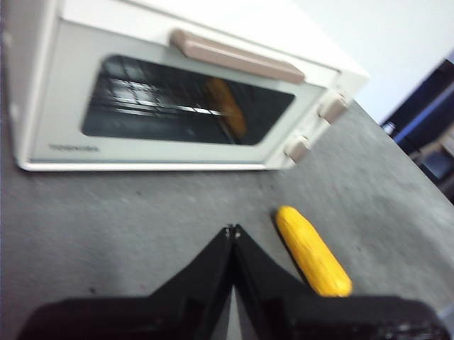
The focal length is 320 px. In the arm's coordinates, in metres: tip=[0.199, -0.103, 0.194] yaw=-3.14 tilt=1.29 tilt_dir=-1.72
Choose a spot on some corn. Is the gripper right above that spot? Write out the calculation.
Corn: pixel (312, 249)
Going straight down, the gripper lands: below the picture
Gap right in the picture ≈ 0.178 m
Gap up in the picture ≈ 0.158 m
Picture right, in the arm's axes = (cos(yaw), sin(yaw)) = (cos(-3.14), sin(-3.14)) = (-1.000, -0.002)
Picture up, in the arm's axes = (-sin(yaw), cos(yaw)) = (0.002, -1.000)
Move = gap right · picture right + gap up · picture up = 0.178 · (-1.000, -0.002) + 0.158 · (0.002, -1.000) = (-0.178, -0.158) m
New position = tip + move = (0.199, -0.103) + (-0.178, -0.158) = (0.021, -0.261) m
Distance to move = √((-0.178)² + (-0.158)²) = 0.238 m
Lined up (within 0.02 m)? 0.238 ≥ 0.02, so no
